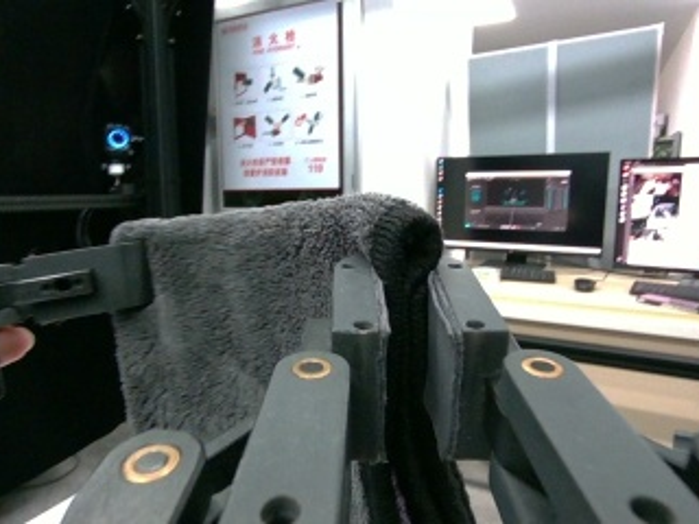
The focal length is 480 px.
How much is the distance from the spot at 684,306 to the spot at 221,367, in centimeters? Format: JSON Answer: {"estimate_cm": 140}
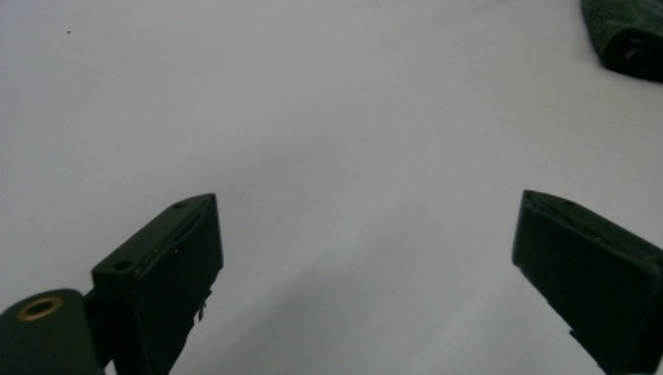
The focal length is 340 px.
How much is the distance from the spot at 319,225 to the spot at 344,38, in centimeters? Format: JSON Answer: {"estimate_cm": 17}
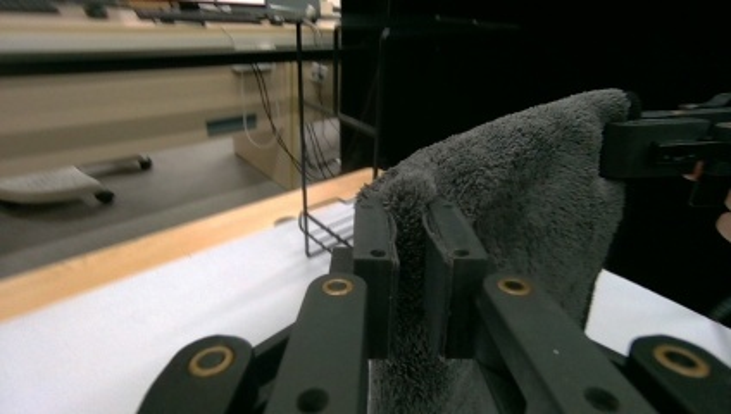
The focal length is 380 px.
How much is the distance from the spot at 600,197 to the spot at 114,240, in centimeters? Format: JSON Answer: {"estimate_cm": 165}
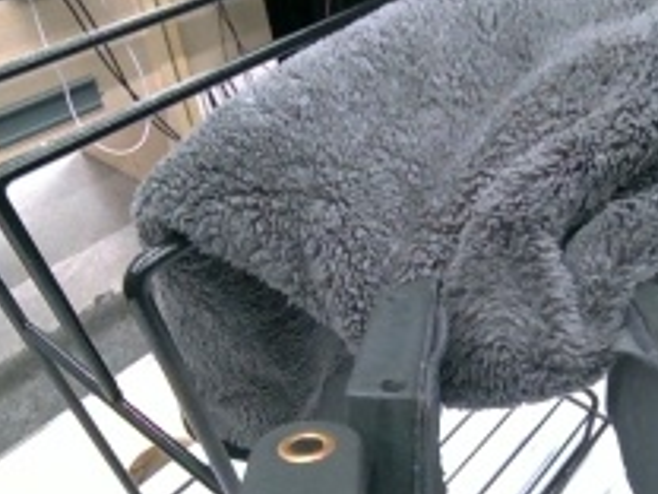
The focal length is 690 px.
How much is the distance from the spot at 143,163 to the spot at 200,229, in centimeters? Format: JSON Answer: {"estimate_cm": 176}
